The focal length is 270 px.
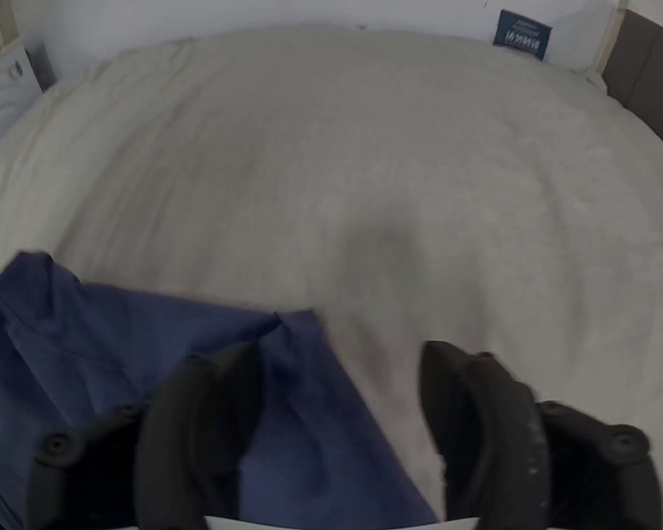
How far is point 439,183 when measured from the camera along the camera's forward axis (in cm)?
18.6

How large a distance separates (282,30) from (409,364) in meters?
0.691

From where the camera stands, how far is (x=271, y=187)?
7.44 inches

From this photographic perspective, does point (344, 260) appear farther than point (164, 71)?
No

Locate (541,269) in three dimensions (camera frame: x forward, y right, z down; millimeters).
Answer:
(147, 142, 8)

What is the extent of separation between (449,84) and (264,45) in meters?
0.356

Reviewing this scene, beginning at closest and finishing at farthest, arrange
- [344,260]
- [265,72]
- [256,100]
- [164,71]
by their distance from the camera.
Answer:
[344,260]
[256,100]
[265,72]
[164,71]

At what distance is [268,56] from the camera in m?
0.344

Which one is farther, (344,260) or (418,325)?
(344,260)

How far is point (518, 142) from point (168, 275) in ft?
1.093

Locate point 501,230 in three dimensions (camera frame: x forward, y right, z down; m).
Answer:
(0.164, 0.120, -0.021)

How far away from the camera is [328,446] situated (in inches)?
4.22

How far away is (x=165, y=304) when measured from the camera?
0.141 metres

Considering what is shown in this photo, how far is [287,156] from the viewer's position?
8.09 inches

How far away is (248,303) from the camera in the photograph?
0.148 meters

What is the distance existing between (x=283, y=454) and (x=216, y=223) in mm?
147

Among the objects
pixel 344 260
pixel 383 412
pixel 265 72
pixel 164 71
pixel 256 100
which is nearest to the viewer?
pixel 383 412

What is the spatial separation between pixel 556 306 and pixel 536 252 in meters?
0.041

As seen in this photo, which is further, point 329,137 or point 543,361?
point 329,137

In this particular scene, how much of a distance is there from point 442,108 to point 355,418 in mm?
296

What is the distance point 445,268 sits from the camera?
0.153 meters

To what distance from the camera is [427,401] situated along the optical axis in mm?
103

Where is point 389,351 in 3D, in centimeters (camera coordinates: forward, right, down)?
(13.3, 2.9, 4.5)
